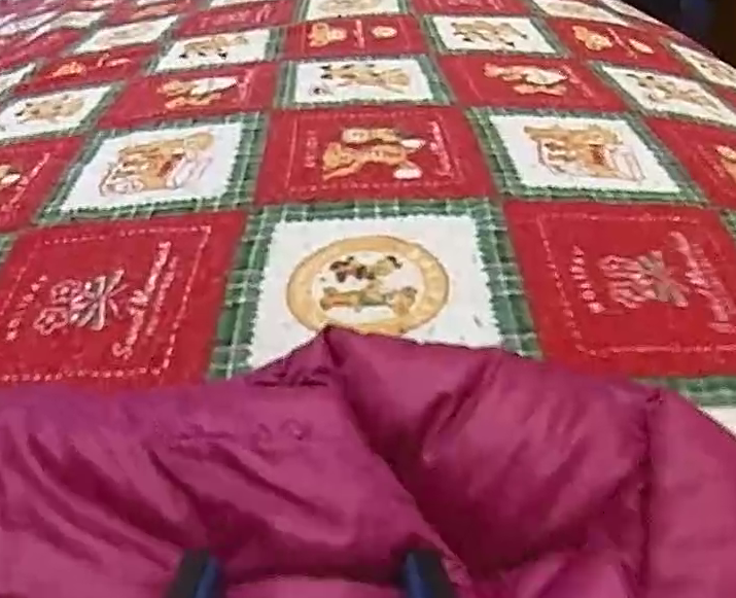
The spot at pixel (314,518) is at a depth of 112 mm.
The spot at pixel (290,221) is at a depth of 233 mm.
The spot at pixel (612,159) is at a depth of 274 mm.
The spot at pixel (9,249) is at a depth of 228 mm.
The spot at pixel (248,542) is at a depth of 111 mm.
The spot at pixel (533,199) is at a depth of 244 mm.
